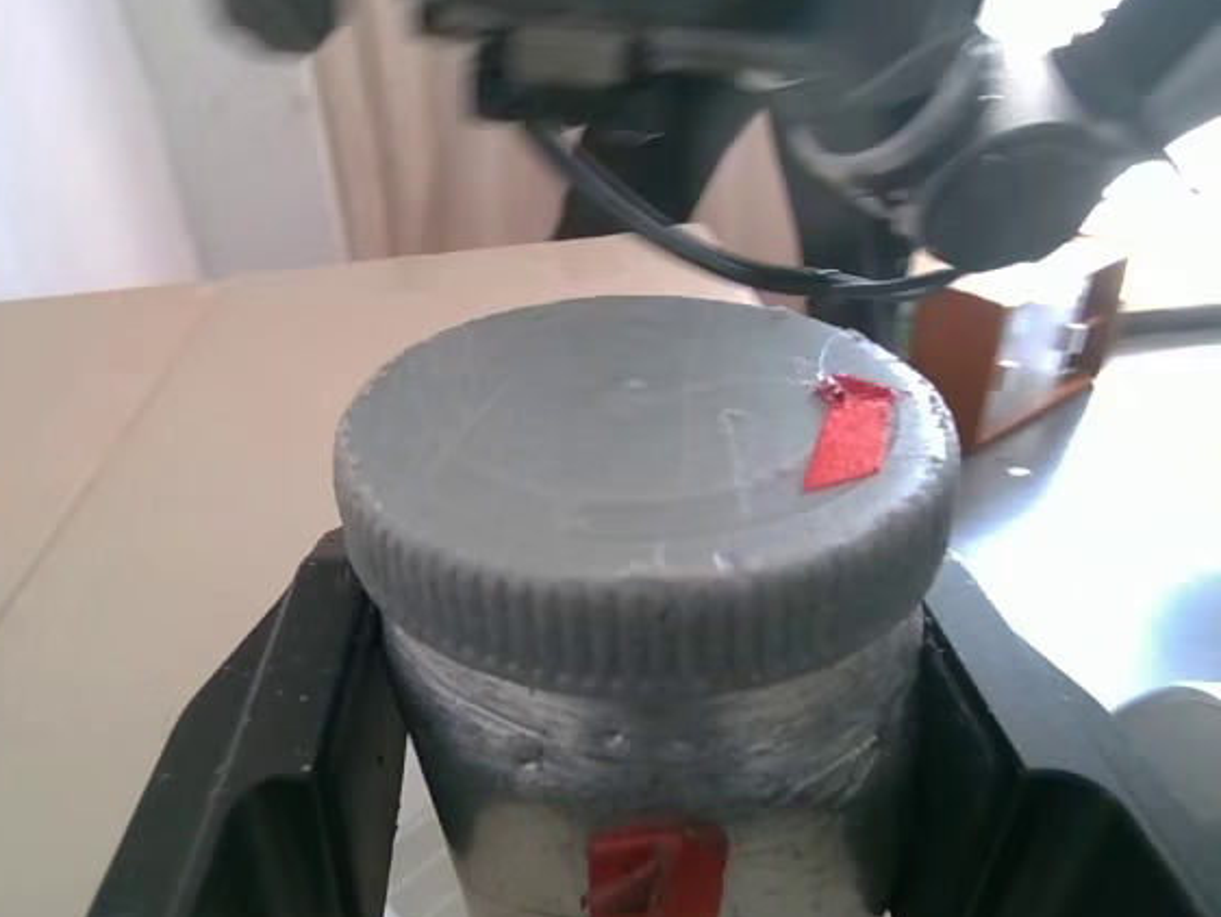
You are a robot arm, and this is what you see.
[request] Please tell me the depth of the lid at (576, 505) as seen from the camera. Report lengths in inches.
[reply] 2.3 in.
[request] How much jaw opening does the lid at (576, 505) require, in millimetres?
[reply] 44 mm.
